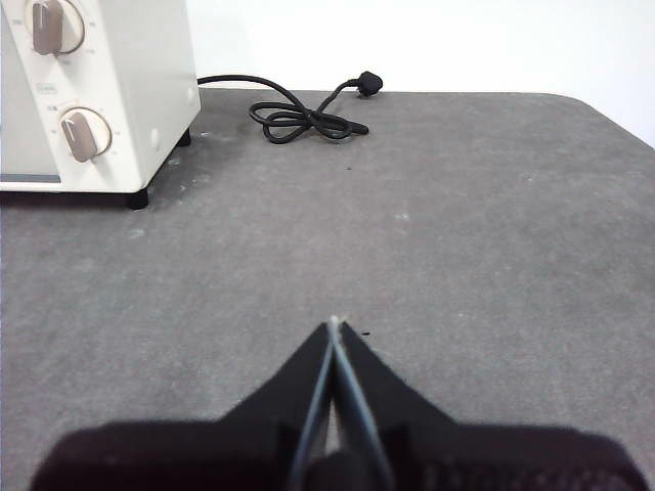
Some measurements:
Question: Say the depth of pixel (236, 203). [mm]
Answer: 424 mm.

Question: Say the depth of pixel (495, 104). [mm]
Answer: 692 mm.

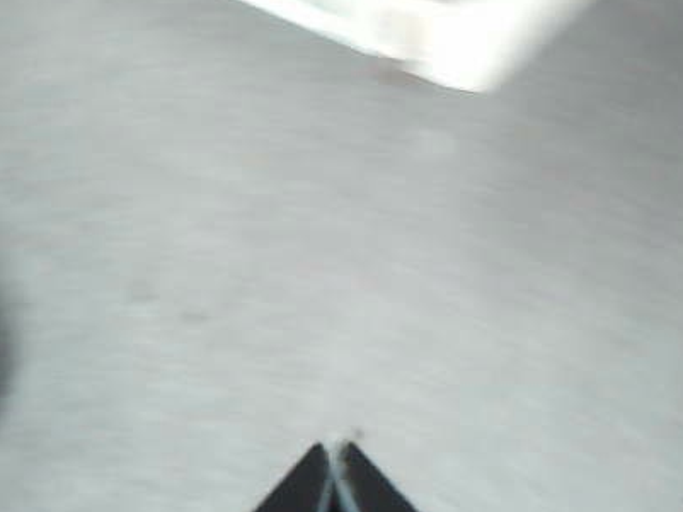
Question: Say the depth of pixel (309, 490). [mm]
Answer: 106 mm.

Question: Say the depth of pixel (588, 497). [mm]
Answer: 350 mm.

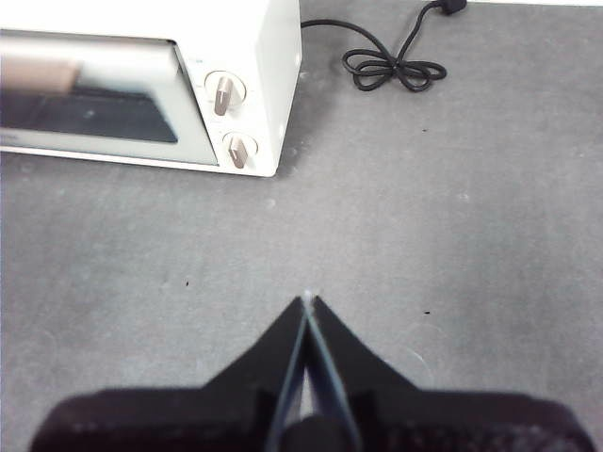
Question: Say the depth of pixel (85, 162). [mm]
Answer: 532 mm.

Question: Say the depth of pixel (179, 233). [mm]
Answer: 477 mm.

